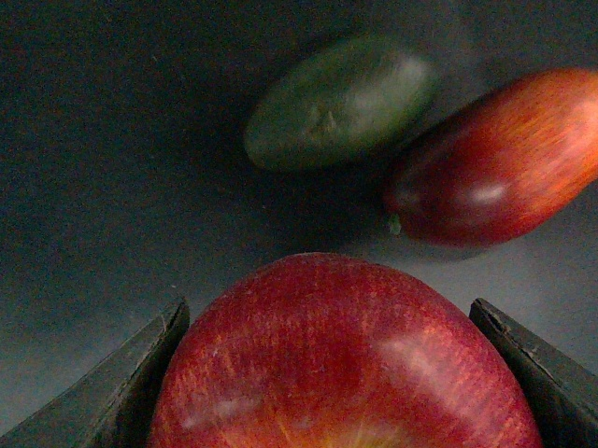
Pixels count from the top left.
> How far apart are the fingertips and the apple near (x=331, y=350) in cm?
The straight-line distance between the gripper tips and the apple near (x=331, y=350) is 4.0 cm.
> How much does the wrist need to advance for the fingertips to be even with the red fruit near (x=489, y=175) in cm?
The fingertips would draw even with the red fruit near (x=489, y=175) after a forward move of 6.7 cm.
> How far do I need to slide sideways to line up with the red fruit near (x=489, y=175) in cm?
For the fingers to line up with the red fruit near (x=489, y=175), the hand should shift 7.0 cm to the right.
> How much should the hand move up or down, in its own frame, to line up with the red fruit near (x=489, y=175) in cm?
Aligning the fingers with the red fruit near (x=489, y=175), as seen in the wrist camera, takes a vertical move of 1.3 cm up.
